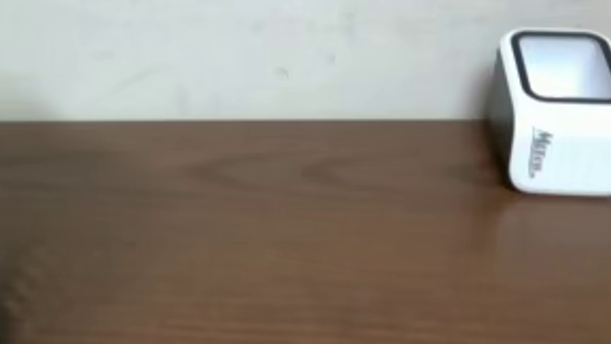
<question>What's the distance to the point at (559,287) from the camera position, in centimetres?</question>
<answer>It's about 40.8 centimetres away.</answer>
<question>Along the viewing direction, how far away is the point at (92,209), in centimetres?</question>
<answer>46.2 centimetres or so.</answer>
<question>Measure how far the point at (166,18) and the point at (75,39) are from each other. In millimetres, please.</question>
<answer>Around 79 millimetres.</answer>
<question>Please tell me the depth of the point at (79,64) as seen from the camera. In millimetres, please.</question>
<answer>It's roughly 579 millimetres from the lens.</answer>
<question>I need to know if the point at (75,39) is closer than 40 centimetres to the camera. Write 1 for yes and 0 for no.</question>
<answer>0</answer>
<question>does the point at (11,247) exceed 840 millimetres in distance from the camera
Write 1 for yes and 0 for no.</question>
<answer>0</answer>
